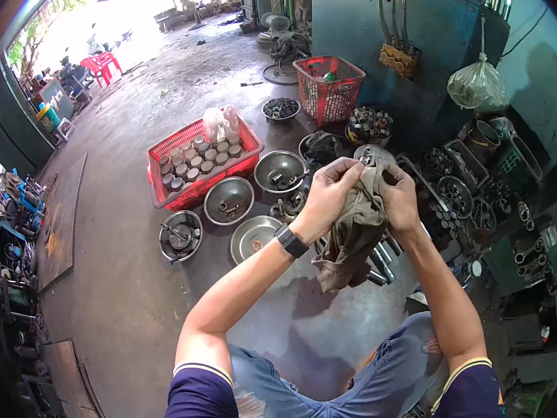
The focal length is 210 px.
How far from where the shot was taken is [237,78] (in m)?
1.273

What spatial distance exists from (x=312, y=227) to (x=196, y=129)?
0.834m

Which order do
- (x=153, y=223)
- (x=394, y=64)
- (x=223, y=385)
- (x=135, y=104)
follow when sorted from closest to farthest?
(x=223, y=385), (x=394, y=64), (x=153, y=223), (x=135, y=104)

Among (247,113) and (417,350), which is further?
(247,113)

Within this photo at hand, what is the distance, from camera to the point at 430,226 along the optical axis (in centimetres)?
65.1

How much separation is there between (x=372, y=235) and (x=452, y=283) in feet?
0.528

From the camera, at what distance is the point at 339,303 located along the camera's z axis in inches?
24.21

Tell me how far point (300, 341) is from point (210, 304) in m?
0.457

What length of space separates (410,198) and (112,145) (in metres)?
1.725

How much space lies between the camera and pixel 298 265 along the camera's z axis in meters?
0.696

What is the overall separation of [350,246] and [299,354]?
47.1 cm

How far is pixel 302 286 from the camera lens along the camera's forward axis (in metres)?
0.655

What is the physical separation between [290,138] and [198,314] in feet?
2.830

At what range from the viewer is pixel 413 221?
25.2 cm

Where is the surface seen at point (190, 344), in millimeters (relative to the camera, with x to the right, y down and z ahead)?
(-127, 189, 237)

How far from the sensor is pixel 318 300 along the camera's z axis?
63.0 cm

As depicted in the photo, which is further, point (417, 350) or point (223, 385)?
point (417, 350)

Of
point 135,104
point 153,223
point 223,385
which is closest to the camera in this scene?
point 223,385

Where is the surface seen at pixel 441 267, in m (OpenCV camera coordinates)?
(0.230, 0.084, 0.231)

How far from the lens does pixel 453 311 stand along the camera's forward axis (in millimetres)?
198

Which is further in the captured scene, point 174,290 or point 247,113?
point 247,113

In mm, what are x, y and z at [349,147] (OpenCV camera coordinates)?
(276, -243, 783)

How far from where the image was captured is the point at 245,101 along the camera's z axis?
3.736 feet
